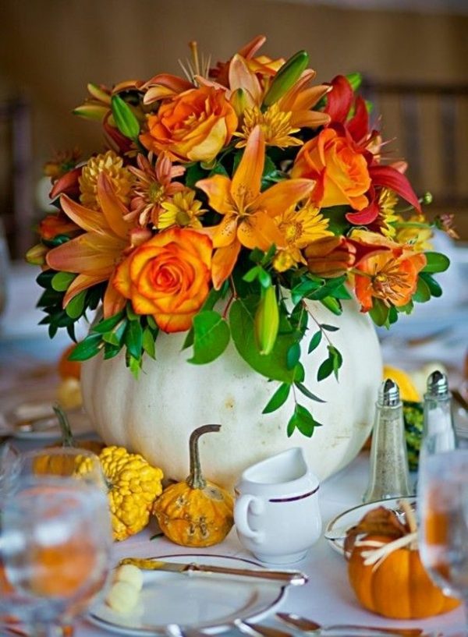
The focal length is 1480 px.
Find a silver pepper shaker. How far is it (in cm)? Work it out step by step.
Location: (388, 448)
Opposite edges: (386, 498), (389, 380)
Size in pixels = √((389 - 386)² + (498 - 380)²) = 118 px
Physical size ≈ 11.4 cm
Depth = focal length · physical size / size in pixels = 1480 · 11.4 / 118 = 143.0 cm
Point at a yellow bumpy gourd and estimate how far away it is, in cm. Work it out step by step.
Location: (129, 490)
Opposite edges: (122, 447), (133, 534)
Size in pixels = √((133 - 122)² + (534 - 447)²) = 88 px
Physical size ≈ 8.2 cm
Depth = focal length · physical size / size in pixels = 1480 · 8.2 / 88 = 137.9 cm
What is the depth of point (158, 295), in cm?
131.8
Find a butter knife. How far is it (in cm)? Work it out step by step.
Location: (217, 570)
Opposite edges: (120, 560), (307, 578)
Size in pixels = √((307 - 120)² + (578 - 560)²) = 188 px
Physical size ≈ 16.3 cm
Depth = focal length · physical size / size in pixels = 1480 · 16.3 / 188 = 128.3 cm
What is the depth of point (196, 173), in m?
1.36
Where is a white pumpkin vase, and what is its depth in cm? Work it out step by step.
Location: (236, 404)
Opposite edges: (91, 415), (377, 390)
Size in pixels = √((377 - 91)² + (415 - 390)²) = 287 px
Physical size ≈ 27.5 cm
Depth = focal length · physical size / size in pixels = 1480 · 27.5 / 287 = 141.8 cm
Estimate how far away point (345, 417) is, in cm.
145.0
